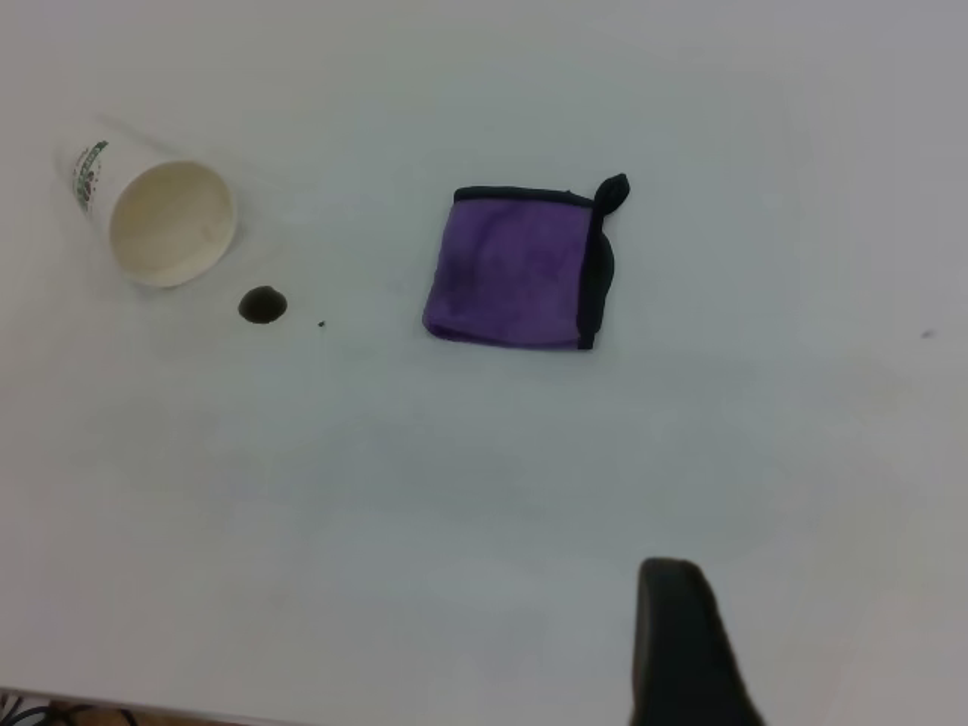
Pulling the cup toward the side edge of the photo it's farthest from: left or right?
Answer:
right
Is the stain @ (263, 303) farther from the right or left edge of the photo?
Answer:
right
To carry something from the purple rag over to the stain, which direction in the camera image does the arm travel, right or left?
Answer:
left
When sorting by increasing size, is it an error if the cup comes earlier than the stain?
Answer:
yes
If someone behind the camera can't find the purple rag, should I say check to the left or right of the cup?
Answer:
right
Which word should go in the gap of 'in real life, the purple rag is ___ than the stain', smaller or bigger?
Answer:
bigger
